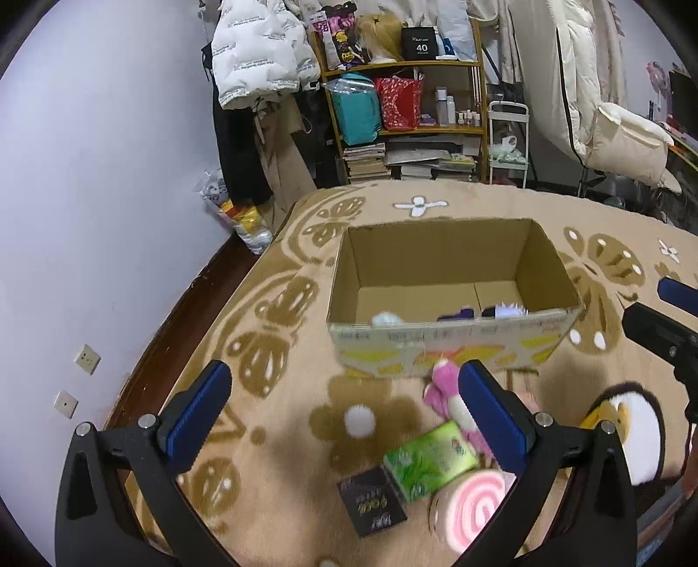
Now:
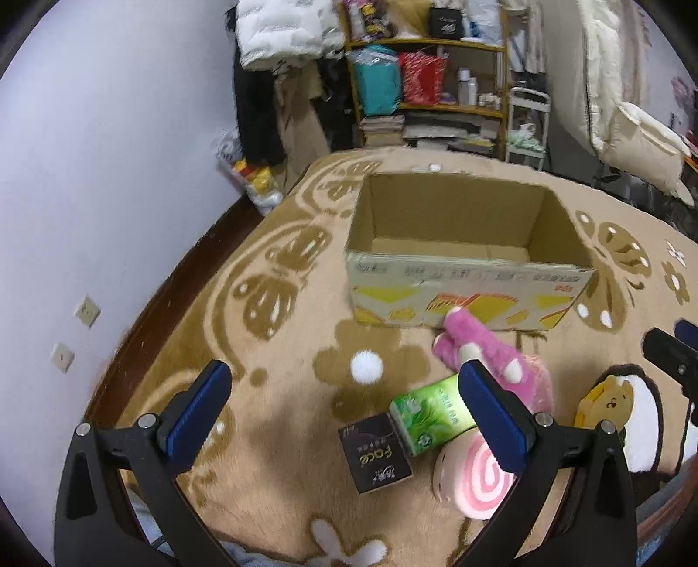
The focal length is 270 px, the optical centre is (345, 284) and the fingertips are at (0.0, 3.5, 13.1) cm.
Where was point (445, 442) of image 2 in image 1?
[437, 489]
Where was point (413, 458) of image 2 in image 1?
[408, 505]
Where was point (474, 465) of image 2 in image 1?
[464, 510]
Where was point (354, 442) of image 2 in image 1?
[352, 494]
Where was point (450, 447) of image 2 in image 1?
[443, 493]
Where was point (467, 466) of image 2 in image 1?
[457, 512]
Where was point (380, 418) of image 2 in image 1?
[374, 471]
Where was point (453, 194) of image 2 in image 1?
[435, 239]
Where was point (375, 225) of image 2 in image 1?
[359, 277]
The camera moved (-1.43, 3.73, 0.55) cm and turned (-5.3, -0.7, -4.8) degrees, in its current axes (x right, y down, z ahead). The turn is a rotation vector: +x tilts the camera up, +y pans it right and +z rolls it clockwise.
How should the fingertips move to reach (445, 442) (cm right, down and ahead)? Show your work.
Match in image 1: (437, 489)
Lens distortion: too large to triangulate
Depth: about 19.4 cm
Right of the camera: about 8.8 cm
Down from the camera: about 13.8 cm
From the fingertips = (right, down, depth) - fingertips = (8.8, 13.8, 19.4) - (0.0, 3.5, 13.1) = (8.8, 10.3, 6.3) cm
Between the fingers? no
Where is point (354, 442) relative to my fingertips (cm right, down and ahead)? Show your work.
Match in image 1: (352, 494)
Lens distortion: too large to triangulate
Depth: about 20.0 cm
Right of the camera: about 0.8 cm
Down from the camera: about 13.4 cm
From the fingertips = (right, down, depth) - fingertips = (0.8, 13.4, 20.0) - (0.0, 3.5, 13.1) = (0.8, 9.9, 6.9) cm
Between the fingers? no
